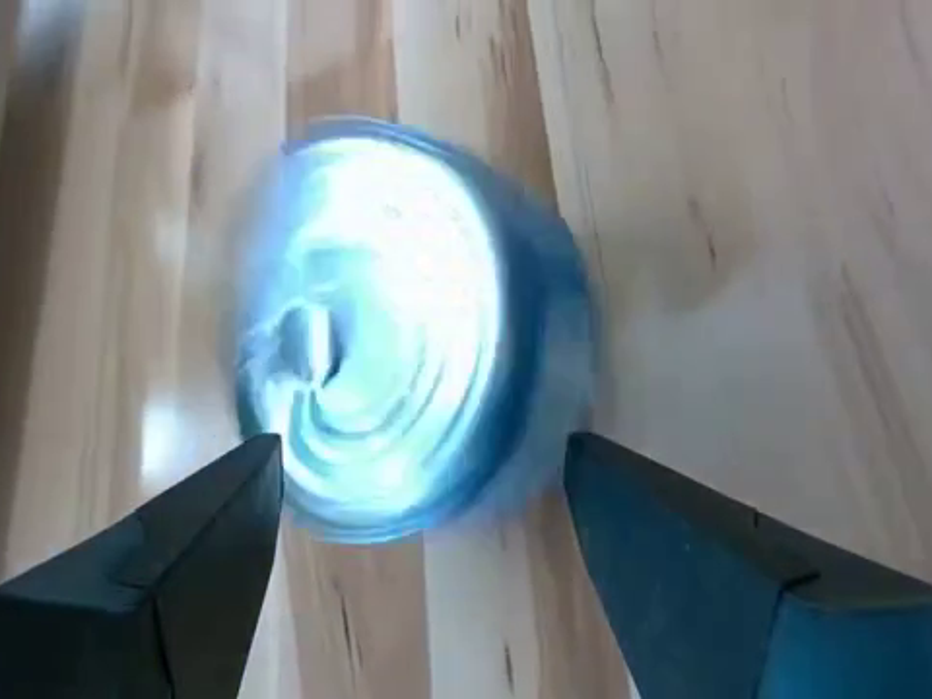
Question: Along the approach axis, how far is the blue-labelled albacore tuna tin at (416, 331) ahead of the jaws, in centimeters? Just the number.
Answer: 2.0

